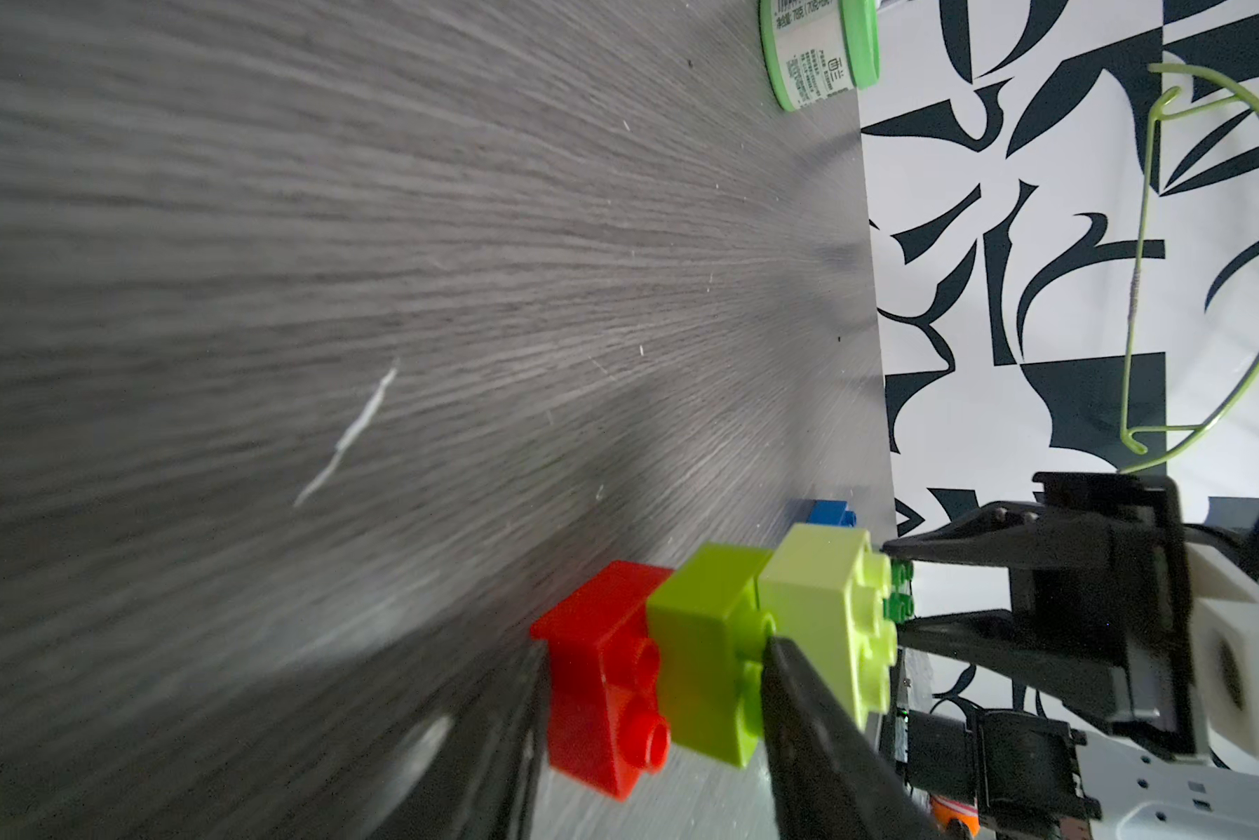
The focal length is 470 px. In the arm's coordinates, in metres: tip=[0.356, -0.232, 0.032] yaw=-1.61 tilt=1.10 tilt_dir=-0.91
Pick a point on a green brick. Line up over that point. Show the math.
Green brick: pixel (709, 624)
Going straight down, the gripper lands at: (640, 672)
Error right in the picture ≈ -0.002 m
Error up in the picture ≈ 0.012 m
Picture right, in the arm's axes = (cos(yaw), sin(yaw)) = (cos(-1.61), sin(-1.61)) = (-0.039, -0.999)
Picture up, in the arm's axes = (-sin(yaw), cos(yaw)) = (0.999, -0.039)
Move = error right · picture right + error up · picture up = -0.002 · (-0.039, -0.999) + 0.012 · (0.999, -0.039) = (0.012, 0.002) m
Target = tip + move = (0.356, -0.232) + (0.012, 0.002) = (0.368, -0.230) m
Length of the move = √(0.012² + 0.002²) = 0.012 m
Already lined up (within 0.02 m)? 0.012 < 0.02, so yes
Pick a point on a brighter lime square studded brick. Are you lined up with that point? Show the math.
Brighter lime square studded brick: pixel (825, 584)
Going straight down, the gripper lands at: (640, 672)
Error right in the picture ≈ 0.013 m
Error up in the picture ≈ 0.018 m
Picture right, in the arm's axes = (cos(yaw), sin(yaw)) = (cos(-1.61), sin(-1.61)) = (-0.039, -0.999)
Picture up, in the arm's axes = (-sin(yaw), cos(yaw)) = (0.999, -0.039)
Move = error right · picture right + error up · picture up = 0.013 · (-0.039, -0.999) + 0.018 · (0.999, -0.039) = (0.017, -0.014) m
Target = tip + move = (0.356, -0.232) + (0.017, -0.014) = (0.373, -0.246) m
Length of the move = √(0.017² + (-0.014)²) = 0.022 m
Lined up (within 0.02 m)? 0.022 ≥ 0.02, so no
